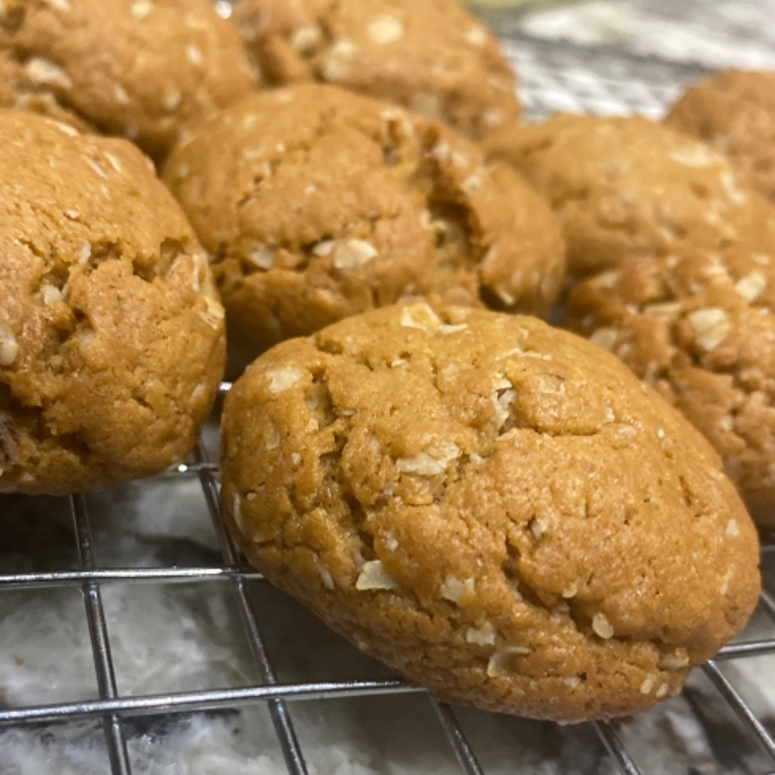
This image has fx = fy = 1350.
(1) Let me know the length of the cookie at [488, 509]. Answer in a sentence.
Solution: I'd say 5.8 cm.
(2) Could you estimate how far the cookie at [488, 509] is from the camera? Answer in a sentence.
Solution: The depth is 13.5 cm.
